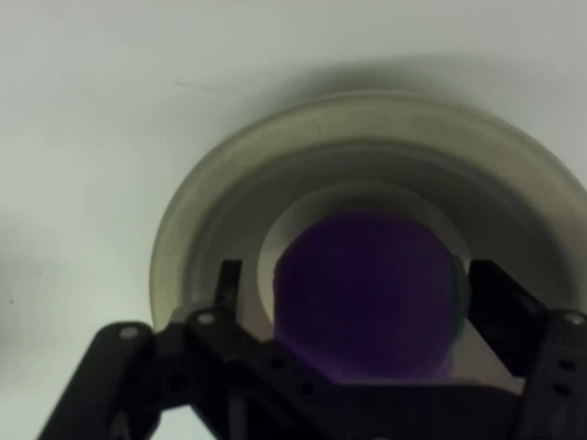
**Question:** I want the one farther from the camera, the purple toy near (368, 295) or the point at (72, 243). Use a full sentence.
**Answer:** Of the pair the purple toy near (368, 295) and the point at (72, 243), the one farther out is the point at (72, 243).

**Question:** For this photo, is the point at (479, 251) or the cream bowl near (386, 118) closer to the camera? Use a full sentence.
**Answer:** Between the point at (479, 251) and the cream bowl near (386, 118), the one more in the foreground is the cream bowl near (386, 118).

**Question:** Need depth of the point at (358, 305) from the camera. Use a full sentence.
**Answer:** Measured from the camera, the point at (358, 305) is 14.8 centimetres away.

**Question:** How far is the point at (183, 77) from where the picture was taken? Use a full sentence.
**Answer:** The distance between the lens and the point at (183, 77) is 18.1 centimetres.

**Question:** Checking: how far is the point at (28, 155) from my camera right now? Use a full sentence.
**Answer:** The camera sees the point at (28, 155) at a depth of 20.1 centimetres.

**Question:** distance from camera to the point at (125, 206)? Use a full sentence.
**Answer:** The distance between the lens and the point at (125, 206) is 20.2 centimetres.

